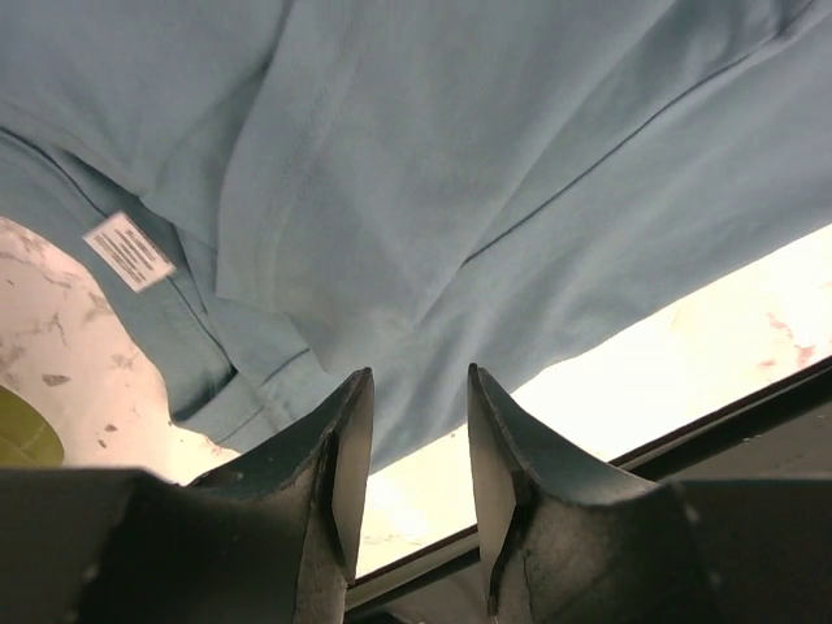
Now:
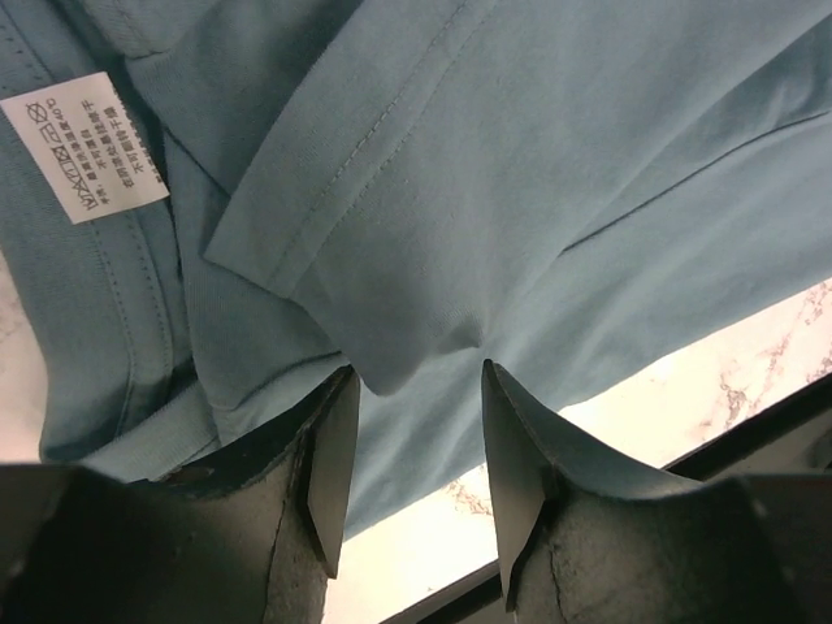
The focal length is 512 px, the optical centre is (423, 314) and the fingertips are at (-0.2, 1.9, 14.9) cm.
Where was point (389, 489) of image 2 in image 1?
[405, 434]
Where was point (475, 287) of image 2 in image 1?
[394, 291]
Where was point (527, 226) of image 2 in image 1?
[427, 238]
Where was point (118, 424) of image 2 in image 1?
[210, 393]
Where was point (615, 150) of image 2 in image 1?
[495, 158]
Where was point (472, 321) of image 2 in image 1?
[398, 316]
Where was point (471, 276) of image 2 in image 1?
[389, 283]
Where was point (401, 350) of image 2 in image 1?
[351, 343]
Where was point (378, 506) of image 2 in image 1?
[400, 446]
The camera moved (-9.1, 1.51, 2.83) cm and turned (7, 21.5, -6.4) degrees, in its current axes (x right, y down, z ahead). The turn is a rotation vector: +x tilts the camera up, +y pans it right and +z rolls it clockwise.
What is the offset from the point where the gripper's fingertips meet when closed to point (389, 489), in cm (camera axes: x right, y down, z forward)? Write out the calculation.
In image 1: (405, 434)
Lens distortion: small
With the camera's turn undone = (405, 434) rotated by (-7, -21.5, 6.4) degrees = (176, 503)
Parallax in x = 176 - 389 = -213 px
Pixels from centre = 176 - 423 = -247 px
Depth = (focal length · move right - pixels from centre · move ahead) / parallax = (512 · (-9.1) - (-247) · 2.83) / (-213) = (-4659.2 - (-699.01)) / (-213) = -3960.19 / (-213) = 18.6 cm
Right of the camera = (x - centre x) · depth / focal length = (389 - 423) · 18.6 / 512 = -1.2 cm
Down from the camera = (y - centre y) · depth / focal length = (489 - 314) · 18.6 / 512 = 6.4 cm
From the fingertips = (right, down, depth) - fingertips = (-1.2, 6.4, 18.6) - (-0.2, 1.9, 14.9) = (-1.0, 4.5, 3.7) cm
Is that point where the fingertips would close? no
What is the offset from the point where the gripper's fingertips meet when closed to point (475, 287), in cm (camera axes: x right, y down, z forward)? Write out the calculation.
In image 1: (394, 291)
Lens distortion: small
With the camera's turn undone = (394, 291) rotated by (-7, -21.5, 6.4) degrees = (186, 340)
Parallax in x = 186 - 475 = -289 px
Pixels from centre = 186 - 423 = -237 px
Depth = (focal length · move right - pixels from centre · move ahead) / parallax = (512 · (-9.1) - (-237) · 2.83) / (-289) = (-4659.2 - (-670.71)) / (-289) = -3988.49 / (-289) = 13.8 cm
Right of the camera = (x - centre x) · depth / focal length = (475 - 423) · 13.8 / 512 = 1.4 cm
Down from the camera = (y - centre y) · depth / focal length = (287 - 314) · 13.8 / 512 = -0.7 cm
From the fingertips = (right, down, depth) - fingertips = (1.4, -0.7, 13.8) - (-0.2, 1.9, 14.9) = (1.6, -2.6, -1.1) cm
Is that point where the fingertips would close? no
